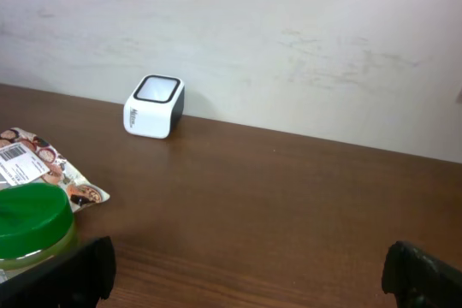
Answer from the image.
Would a small move of the gripper to the camera's left take it farther from the ribbed green lid? no
To drag the ribbed green lid away from the centre of the photo, which way should it be pulled, right or left? left
